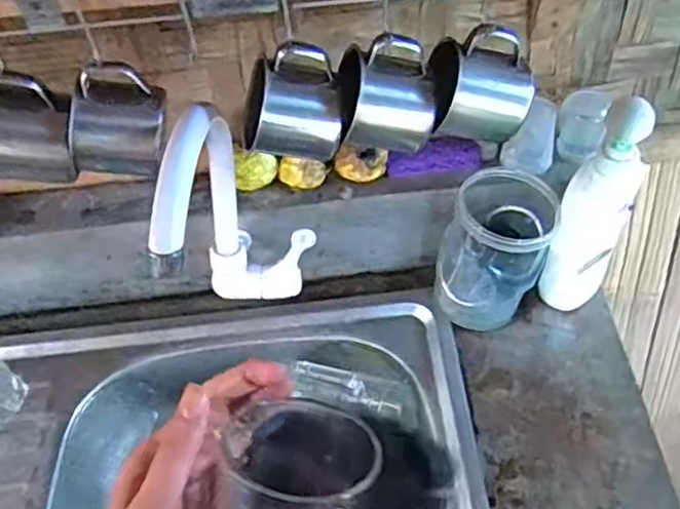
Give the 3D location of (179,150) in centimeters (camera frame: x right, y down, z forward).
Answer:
(-10.2, -6.6, 43.9)

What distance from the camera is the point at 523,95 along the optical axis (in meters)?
0.475

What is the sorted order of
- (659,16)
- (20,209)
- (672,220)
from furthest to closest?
(672,220) > (20,209) > (659,16)

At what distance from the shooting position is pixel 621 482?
62.6 centimetres

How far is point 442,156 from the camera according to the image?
0.706 m

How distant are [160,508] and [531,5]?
0.532 m

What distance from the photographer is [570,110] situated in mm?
688

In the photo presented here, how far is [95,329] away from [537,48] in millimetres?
571

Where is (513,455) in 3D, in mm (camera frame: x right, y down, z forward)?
(162, 188, 647)

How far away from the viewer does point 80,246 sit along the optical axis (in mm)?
751

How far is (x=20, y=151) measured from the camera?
482mm

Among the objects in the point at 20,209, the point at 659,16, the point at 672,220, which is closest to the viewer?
the point at 659,16

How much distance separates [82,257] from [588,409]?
0.553 metres

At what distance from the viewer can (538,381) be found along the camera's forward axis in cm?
69.2

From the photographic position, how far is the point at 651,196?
792mm

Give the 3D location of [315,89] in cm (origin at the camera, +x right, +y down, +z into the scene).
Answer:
(-1.7, -11.3, 47.4)

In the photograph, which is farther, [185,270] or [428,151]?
[185,270]

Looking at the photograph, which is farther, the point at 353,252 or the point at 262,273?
the point at 353,252

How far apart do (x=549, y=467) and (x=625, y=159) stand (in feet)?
0.942

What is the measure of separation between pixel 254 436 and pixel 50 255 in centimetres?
50.3

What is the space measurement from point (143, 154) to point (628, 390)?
50.6 centimetres

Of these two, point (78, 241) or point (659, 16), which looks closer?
point (659, 16)

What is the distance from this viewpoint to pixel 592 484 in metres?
0.627
